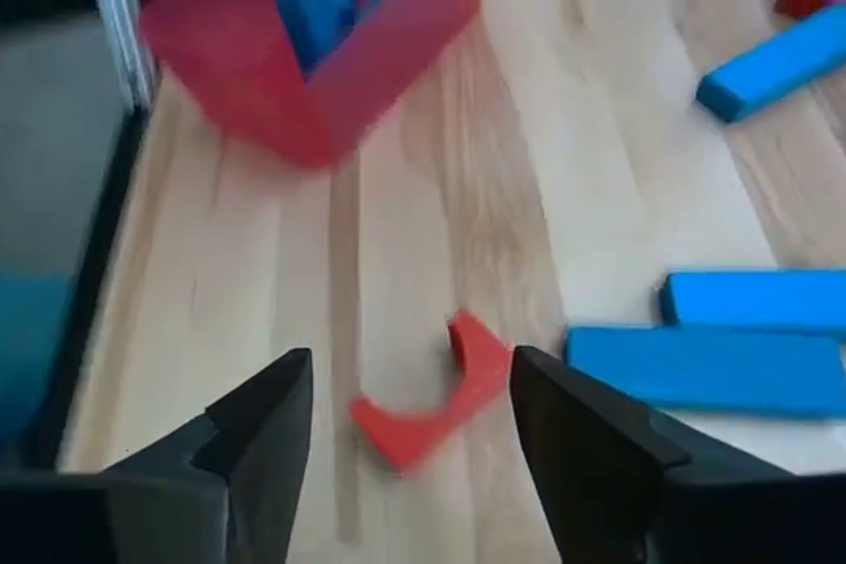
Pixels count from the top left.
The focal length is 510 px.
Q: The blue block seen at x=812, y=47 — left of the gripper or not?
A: No.
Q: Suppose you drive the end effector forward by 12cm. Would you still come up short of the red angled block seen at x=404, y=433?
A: No.
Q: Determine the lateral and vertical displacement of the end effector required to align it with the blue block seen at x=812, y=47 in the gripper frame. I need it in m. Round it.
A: Go 0.20m right and 0.08m up.
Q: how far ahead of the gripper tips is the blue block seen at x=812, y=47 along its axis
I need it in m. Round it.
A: Roughly 0.16m ahead of the tips.
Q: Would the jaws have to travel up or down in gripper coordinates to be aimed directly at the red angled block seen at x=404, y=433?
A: You'd move down.
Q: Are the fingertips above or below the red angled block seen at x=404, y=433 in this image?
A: The fingertips appear above the red angled block seen at x=404, y=433 in the image.
